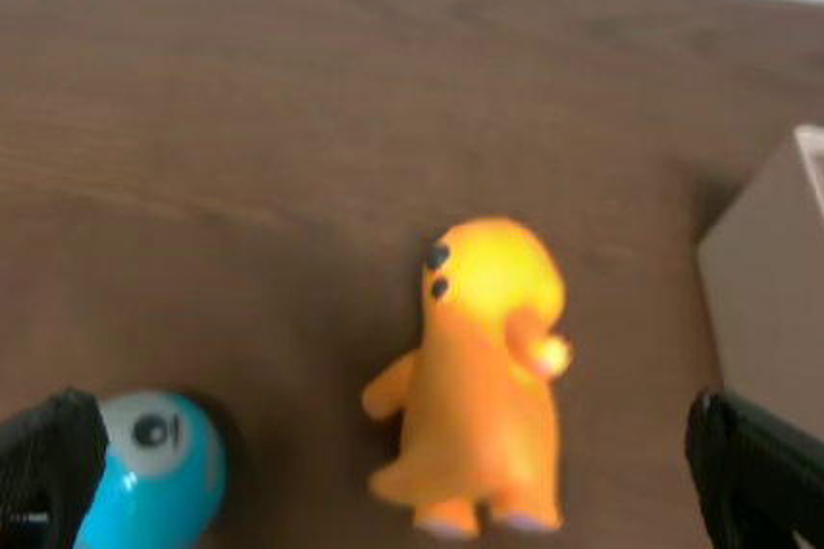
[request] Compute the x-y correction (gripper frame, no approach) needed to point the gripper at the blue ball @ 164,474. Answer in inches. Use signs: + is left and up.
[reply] (3.0, -4.1)
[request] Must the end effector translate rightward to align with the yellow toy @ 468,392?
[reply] yep
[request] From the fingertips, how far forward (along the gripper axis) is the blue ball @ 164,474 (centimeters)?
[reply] 7.8
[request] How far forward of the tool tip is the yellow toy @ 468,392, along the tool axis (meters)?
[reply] 0.111
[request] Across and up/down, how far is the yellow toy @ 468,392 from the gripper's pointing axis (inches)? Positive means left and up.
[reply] (-1.2, -3.8)
